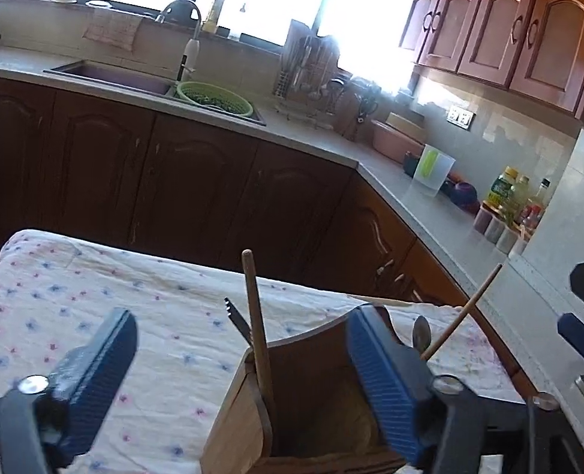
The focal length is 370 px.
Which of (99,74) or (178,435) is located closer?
(178,435)

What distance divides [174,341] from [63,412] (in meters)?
0.324

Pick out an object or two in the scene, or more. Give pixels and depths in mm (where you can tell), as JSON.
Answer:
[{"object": "wooden utensil holder", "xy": [288, 447]}, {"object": "chopstick", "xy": [464, 312], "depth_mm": 255}, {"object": "wooden-handled utensil", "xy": [257, 320]}, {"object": "table", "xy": [65, 302], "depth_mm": 342}, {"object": "metal spoon", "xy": [421, 333], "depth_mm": 273}]

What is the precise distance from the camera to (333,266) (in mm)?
1306

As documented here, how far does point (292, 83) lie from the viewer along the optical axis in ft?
4.746

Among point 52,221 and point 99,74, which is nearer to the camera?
point 52,221

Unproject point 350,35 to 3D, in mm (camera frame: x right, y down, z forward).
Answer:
(341, -1053, 1741)

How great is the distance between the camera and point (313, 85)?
146.3 cm

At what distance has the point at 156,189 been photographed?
47.17 inches

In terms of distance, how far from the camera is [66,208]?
1154 mm

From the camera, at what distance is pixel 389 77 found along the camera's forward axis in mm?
1802

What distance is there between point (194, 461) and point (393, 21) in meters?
2.051

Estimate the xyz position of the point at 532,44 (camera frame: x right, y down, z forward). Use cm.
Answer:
(78.5, -57.4, 86.6)

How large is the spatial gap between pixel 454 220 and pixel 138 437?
1.095m

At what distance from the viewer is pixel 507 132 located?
1.278 m

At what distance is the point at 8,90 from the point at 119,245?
71.1 centimetres

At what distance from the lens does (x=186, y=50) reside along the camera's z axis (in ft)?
4.371

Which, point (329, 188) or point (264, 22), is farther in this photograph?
point (264, 22)
